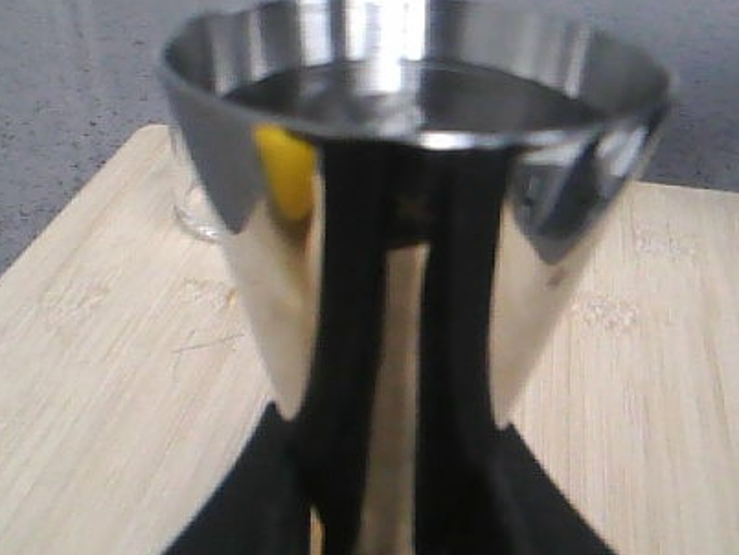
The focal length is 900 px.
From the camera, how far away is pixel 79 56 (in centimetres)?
47.7

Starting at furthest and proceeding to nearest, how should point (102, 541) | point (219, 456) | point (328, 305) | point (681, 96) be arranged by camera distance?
point (681, 96) > point (219, 456) > point (102, 541) > point (328, 305)

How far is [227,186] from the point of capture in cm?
7.5

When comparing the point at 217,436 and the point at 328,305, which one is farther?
the point at 217,436

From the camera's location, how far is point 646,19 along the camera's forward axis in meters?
0.54

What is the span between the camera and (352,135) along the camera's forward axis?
2.57 inches

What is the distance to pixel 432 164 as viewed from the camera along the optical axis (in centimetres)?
6.5

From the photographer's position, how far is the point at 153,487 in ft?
0.75

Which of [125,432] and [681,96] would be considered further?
[681,96]

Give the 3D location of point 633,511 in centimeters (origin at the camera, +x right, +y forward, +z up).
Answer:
(6.4, 22.4, -5.6)

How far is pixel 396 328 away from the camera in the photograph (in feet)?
0.25

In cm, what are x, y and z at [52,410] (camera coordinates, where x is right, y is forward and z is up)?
(-8.4, 24.7, -3.5)

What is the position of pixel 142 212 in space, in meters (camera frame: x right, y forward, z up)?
(-0.081, 0.324, 0.023)

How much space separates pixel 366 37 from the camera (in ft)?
0.35

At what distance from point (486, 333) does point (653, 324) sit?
21.5 centimetres

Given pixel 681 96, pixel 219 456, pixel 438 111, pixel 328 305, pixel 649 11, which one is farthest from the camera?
pixel 649 11

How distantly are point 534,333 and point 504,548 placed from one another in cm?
1.9

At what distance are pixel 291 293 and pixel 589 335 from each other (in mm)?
211

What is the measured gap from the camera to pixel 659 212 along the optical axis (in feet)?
1.08

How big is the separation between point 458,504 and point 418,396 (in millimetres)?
15

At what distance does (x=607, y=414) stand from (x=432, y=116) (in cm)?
16.9

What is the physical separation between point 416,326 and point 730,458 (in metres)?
0.19

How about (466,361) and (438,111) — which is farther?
(438,111)
